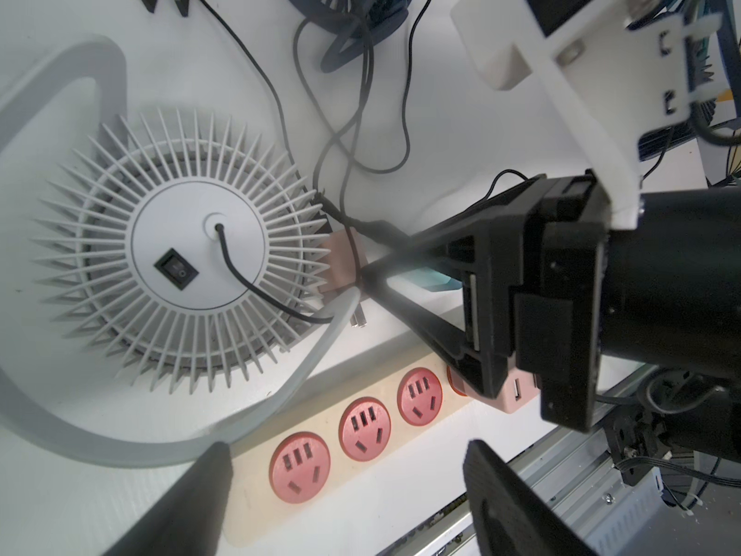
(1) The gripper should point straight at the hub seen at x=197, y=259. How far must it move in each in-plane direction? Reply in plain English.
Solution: Shift 6.8 cm to the left and 3.1 cm up.
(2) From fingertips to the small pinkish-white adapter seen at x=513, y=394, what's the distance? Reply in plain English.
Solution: About 13.7 cm from the small pinkish-white adapter seen at x=513, y=394.
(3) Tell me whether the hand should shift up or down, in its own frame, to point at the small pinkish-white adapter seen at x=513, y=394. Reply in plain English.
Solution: In the tool frame, pointing straight at the small pinkish-white adapter seen at x=513, y=394 requires the gripper to move down.
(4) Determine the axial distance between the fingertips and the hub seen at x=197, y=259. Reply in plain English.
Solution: 6.7 cm along the approach axis.
